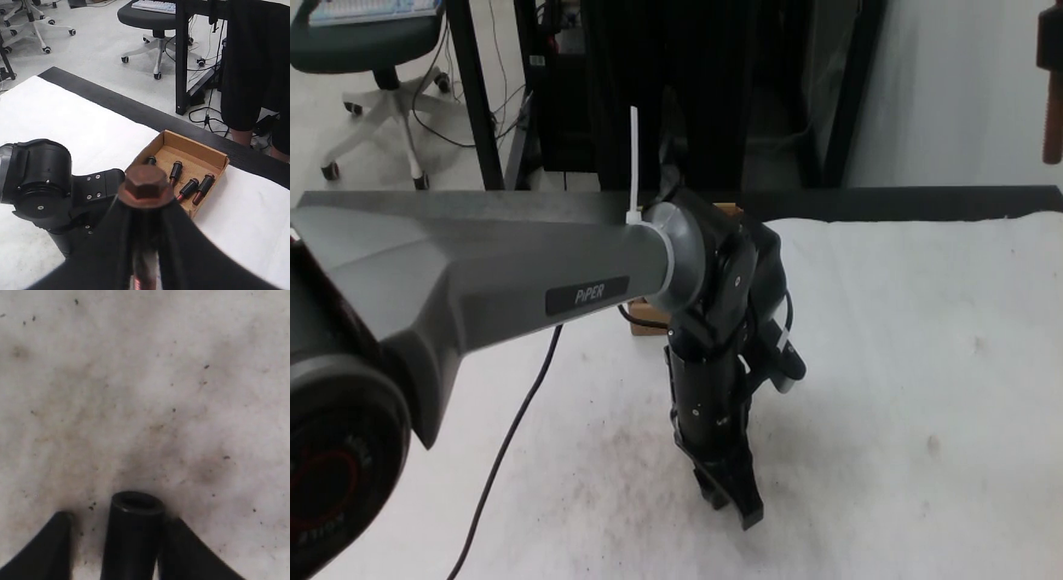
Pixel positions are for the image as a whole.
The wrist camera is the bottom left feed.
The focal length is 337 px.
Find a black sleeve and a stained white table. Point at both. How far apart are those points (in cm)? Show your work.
Black sleeve: at (131, 557), depth ≈ 10.7 cm
Stained white table: at (96, 393), depth ≈ 10.9 cm
Gap in the image plane ≈ 5.3 cm
Depth gap = 10.9 - 10.7 = 0.2 cm
Straight-line distance = sqrt(gap in the image plane^2 + depth gap^2) = sqrt(5.3^2 + 0.2^2) = 5.3 cm
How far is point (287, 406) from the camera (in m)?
0.112
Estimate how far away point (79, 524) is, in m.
0.120
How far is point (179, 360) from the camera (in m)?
0.107
